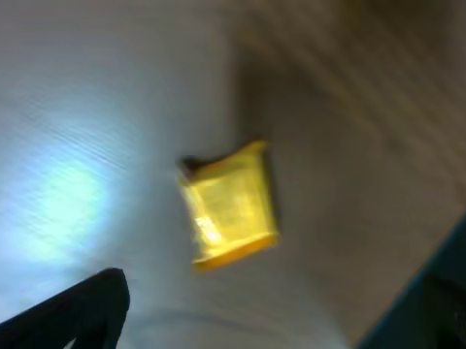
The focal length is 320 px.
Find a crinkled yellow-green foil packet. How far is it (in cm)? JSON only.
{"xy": [225, 185], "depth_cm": 19.1}
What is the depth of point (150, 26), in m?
0.183
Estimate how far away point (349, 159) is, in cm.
23.3
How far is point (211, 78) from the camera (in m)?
0.197
